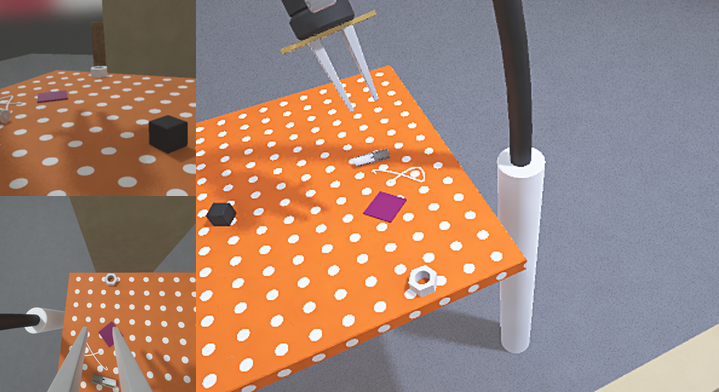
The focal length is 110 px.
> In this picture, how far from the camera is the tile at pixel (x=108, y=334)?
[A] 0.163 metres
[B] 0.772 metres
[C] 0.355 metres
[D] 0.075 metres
[C] 0.355 metres
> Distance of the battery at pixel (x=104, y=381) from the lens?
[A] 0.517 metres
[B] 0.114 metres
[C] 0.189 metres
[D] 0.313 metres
[D] 0.313 metres
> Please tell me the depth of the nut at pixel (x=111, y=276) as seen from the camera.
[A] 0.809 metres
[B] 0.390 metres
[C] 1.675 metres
[B] 0.390 metres
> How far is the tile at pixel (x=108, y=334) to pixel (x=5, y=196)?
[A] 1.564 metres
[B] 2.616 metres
[B] 2.616 metres
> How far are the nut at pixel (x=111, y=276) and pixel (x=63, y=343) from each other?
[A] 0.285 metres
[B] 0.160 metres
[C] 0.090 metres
[A] 0.285 metres
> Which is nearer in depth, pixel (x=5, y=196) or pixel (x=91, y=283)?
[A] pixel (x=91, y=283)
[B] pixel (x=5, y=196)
[A] pixel (x=91, y=283)
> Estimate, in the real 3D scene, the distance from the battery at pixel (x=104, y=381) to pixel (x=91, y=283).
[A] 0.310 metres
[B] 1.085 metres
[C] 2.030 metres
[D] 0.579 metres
[A] 0.310 metres
